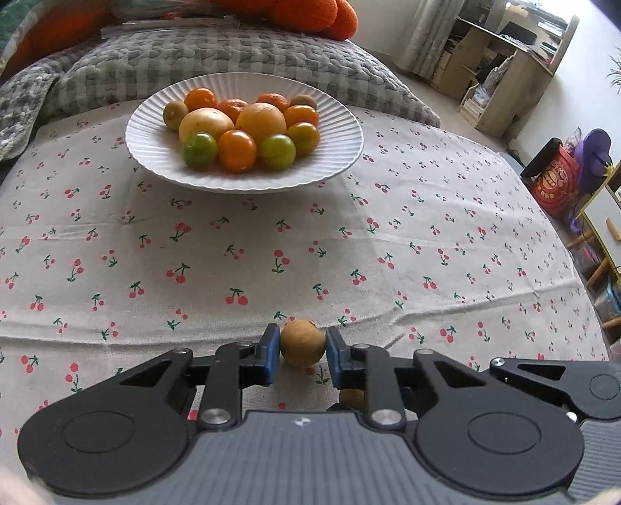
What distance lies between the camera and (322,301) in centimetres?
18.9

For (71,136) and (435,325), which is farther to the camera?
(71,136)

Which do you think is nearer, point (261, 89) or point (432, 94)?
point (261, 89)

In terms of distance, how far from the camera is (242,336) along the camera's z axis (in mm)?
165

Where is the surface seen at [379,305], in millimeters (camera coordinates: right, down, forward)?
(54, 27, 195)

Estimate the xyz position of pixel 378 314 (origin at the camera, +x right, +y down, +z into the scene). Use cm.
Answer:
(5.2, 3.3, 19.0)

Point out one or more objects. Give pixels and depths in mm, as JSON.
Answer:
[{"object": "white ribbed plate", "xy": [244, 183], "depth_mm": 188}, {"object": "grey checked quilt", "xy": [233, 53], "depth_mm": 292}, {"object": "shelf", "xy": [497, 70], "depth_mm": 1159}]

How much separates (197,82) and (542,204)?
168.0 cm

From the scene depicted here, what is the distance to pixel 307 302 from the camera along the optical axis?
0.187 meters

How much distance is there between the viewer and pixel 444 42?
4.970ft

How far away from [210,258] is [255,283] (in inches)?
1.44

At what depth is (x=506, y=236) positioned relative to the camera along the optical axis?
11.39 inches

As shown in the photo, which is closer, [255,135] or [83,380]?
[83,380]

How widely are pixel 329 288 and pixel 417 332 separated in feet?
0.233

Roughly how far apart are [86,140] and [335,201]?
276 mm

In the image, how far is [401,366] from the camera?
9.2cm

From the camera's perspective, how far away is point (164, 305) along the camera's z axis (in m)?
0.165

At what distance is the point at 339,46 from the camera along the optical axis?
0.367 meters
